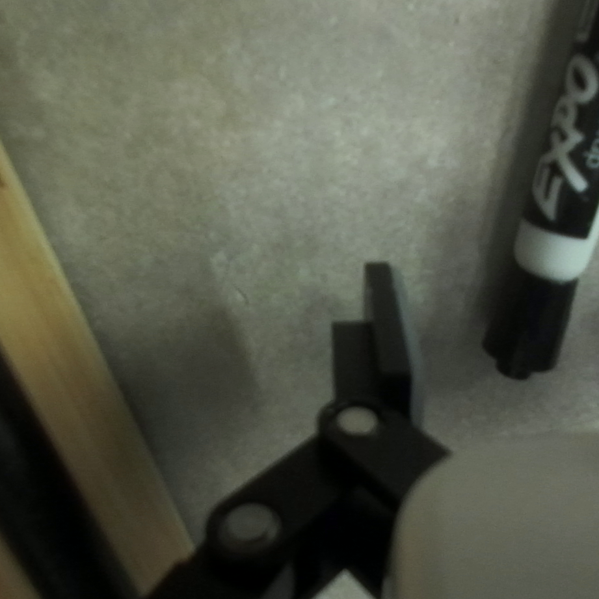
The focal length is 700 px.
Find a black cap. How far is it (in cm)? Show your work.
Position in the image: (533, 313)
Opposite edges: (512, 377), (541, 278)
Apparent span = sqrt((541 - 512)**2 + (377 - 278)**2) = 103 px
Actual span ~ 2.5 cm
Depth = focal length * actual span / apparent span = 700 * 2.5 / 103 = 17.0 cm
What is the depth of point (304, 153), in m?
0.17
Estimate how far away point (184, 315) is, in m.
0.18
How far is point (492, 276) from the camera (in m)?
0.17
